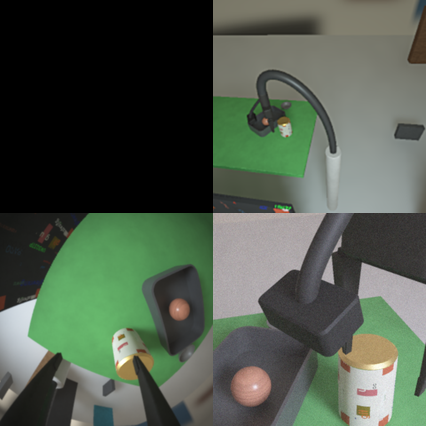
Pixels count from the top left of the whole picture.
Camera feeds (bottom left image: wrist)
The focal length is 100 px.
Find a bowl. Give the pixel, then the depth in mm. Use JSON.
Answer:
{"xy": [186, 353], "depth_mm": 299}

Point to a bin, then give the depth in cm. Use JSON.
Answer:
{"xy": [164, 295], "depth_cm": 22.9}

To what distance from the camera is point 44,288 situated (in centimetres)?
21.5

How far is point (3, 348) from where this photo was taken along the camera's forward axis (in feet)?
3.960

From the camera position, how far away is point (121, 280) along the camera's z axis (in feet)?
0.714

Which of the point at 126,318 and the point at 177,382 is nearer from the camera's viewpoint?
the point at 126,318

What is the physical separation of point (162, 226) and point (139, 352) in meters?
0.322

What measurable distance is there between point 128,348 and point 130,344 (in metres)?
0.011

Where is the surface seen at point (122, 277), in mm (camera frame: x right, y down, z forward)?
(37, -96, 215)

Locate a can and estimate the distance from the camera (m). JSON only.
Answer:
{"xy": [126, 352], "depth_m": 0.170}

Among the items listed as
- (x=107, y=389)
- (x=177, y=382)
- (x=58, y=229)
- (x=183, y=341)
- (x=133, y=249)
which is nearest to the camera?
(x=133, y=249)

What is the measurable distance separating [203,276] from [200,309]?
0.125 meters

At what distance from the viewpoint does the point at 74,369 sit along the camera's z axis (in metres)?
1.319

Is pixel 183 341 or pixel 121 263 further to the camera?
pixel 183 341

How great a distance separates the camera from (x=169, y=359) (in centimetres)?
31.2

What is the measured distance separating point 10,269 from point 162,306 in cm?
48.7

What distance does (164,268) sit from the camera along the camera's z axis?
20.7 cm

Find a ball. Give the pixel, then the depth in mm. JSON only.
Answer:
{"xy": [179, 309], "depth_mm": 191}

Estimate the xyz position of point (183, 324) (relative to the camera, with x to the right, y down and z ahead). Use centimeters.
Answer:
(24.6, 1.7, 26.0)

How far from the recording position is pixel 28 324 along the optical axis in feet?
3.478

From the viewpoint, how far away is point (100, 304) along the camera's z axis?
0.774 feet
